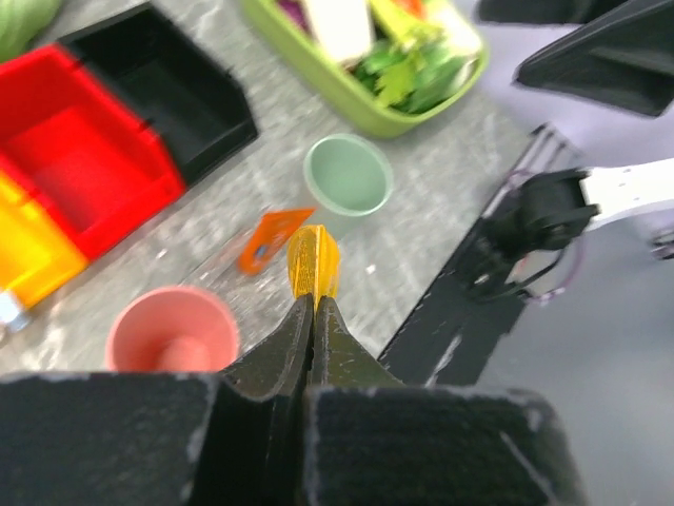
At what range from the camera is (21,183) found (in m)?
0.341

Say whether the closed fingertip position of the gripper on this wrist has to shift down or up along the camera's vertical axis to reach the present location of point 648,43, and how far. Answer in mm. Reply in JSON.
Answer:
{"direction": "up", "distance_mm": 122}

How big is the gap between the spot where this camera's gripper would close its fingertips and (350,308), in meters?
0.346

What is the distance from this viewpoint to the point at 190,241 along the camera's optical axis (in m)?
0.455

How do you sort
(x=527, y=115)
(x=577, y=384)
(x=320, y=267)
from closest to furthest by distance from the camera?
1. (x=320, y=267)
2. (x=577, y=384)
3. (x=527, y=115)

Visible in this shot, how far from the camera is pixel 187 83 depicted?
507 mm

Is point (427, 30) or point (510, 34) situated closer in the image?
point (427, 30)

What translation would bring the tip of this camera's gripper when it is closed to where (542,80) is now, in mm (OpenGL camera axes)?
(116, 111, -69)

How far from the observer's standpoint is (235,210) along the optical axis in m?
0.486

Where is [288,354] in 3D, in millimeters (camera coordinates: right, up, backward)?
(-10, -22, -90)

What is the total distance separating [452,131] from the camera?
66.1 cm

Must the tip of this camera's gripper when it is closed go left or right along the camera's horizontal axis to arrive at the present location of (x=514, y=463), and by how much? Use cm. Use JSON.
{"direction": "right", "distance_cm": 1.9}

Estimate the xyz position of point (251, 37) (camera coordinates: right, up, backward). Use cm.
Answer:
(-12.1, 31.3, -58.8)

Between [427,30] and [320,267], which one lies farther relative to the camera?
[427,30]

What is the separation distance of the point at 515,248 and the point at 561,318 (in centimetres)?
13.7

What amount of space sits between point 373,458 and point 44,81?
1.708 ft

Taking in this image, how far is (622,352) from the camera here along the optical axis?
2.002 ft

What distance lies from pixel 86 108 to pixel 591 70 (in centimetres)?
45.5

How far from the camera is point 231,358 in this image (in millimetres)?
305

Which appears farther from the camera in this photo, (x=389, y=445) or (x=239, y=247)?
(x=239, y=247)

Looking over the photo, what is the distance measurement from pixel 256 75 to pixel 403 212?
278 millimetres

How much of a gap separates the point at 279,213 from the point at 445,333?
296mm

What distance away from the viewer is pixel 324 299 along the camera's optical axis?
0.134 meters

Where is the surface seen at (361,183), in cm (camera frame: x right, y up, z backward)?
(2.8, 7.8, -44.7)

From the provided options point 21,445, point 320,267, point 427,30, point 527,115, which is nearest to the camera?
point 21,445

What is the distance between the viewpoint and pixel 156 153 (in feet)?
1.328

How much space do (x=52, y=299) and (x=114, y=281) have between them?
2.18 inches
